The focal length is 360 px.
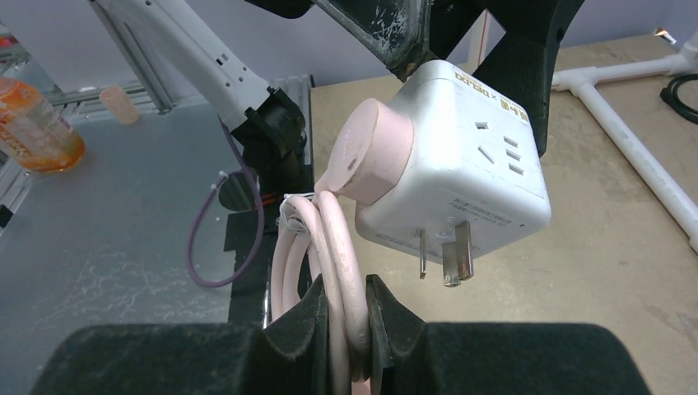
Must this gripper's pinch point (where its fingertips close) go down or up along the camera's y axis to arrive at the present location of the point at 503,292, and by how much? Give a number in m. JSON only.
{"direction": "down", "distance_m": 0.081}

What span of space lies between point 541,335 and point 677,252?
21.35 inches

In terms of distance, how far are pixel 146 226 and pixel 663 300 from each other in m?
0.681

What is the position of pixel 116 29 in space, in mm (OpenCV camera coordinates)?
(-424, -307, 625)

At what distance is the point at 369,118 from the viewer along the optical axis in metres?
0.119

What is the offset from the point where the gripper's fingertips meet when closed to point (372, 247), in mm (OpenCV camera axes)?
(24, 34, 333)

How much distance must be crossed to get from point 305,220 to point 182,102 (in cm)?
73.8

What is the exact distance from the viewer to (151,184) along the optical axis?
0.597m

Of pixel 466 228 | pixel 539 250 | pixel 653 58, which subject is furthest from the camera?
pixel 653 58

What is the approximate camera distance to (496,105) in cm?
13.5

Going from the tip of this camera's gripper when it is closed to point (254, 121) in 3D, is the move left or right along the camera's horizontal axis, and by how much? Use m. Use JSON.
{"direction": "left", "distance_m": 0.121}

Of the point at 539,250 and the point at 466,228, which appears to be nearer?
the point at 466,228

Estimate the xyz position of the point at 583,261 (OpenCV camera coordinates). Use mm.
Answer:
(280, 72, 433)

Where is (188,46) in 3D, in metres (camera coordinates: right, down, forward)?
(-0.187, -0.175, 0.397)

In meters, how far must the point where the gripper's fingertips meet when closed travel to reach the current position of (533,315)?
0.341

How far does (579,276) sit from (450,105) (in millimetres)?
400

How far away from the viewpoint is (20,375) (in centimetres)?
42.2

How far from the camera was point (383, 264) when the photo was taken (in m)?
0.464

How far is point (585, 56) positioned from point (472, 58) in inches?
11.48

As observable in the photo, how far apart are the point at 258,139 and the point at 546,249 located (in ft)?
1.283

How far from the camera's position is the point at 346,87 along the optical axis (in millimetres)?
711

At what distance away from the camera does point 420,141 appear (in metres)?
0.117

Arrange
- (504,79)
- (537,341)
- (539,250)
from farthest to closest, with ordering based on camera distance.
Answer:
(539,250)
(504,79)
(537,341)

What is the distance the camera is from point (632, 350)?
0.367 meters

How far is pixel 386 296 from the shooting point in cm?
10.0

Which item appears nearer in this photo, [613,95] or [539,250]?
[539,250]

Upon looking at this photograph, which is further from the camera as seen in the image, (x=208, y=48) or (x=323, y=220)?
(x=208, y=48)
